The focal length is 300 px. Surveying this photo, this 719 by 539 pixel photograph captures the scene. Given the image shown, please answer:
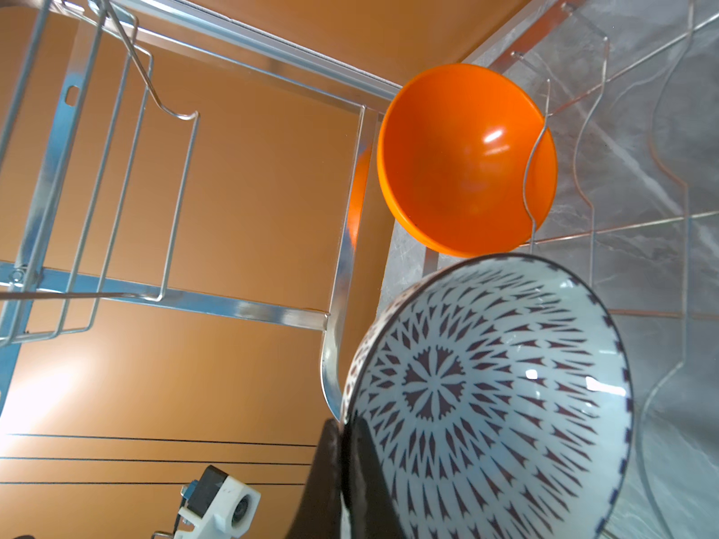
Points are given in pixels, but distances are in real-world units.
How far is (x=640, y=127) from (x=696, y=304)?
0.10 meters

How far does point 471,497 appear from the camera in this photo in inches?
5.15

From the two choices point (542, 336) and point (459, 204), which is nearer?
point (542, 336)

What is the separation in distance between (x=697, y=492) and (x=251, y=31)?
62.6cm

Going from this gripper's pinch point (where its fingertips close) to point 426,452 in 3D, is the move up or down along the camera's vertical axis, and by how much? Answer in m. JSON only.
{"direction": "down", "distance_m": 0.026}

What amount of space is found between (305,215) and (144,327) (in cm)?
31.7

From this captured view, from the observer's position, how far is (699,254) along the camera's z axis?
0.16 m

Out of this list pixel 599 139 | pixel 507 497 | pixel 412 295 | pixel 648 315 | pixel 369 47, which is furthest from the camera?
pixel 369 47

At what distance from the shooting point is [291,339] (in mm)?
551

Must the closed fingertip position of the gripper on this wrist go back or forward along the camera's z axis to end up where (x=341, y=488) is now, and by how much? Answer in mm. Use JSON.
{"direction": "back", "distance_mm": 20}

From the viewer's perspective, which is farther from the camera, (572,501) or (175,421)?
(175,421)

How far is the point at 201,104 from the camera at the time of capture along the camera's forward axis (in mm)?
474

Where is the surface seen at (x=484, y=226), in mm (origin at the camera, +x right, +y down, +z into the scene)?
(77, -26, 192)

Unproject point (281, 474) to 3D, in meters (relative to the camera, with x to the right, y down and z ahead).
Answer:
(-0.150, 0.362, 0.575)

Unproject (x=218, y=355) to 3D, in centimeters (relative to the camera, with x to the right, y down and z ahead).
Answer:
(-24.6, 14.0, 51.8)

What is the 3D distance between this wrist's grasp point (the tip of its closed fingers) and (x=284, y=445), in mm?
560

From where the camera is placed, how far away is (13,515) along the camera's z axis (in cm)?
45.4

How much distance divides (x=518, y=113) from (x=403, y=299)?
16.1cm

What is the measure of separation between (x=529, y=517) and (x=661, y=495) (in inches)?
3.32

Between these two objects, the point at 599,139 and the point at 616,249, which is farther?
the point at 599,139

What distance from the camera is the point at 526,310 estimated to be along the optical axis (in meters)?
0.13

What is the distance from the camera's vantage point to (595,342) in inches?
4.96

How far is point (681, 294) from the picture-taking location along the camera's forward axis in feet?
0.52

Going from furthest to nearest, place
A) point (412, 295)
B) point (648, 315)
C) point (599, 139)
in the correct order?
point (599, 139), point (648, 315), point (412, 295)

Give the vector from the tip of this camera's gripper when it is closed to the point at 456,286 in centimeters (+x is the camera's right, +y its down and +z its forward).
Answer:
(4.4, -4.2, 2.8)

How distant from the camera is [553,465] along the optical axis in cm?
13.0

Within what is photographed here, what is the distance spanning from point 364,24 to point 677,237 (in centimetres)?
41.4
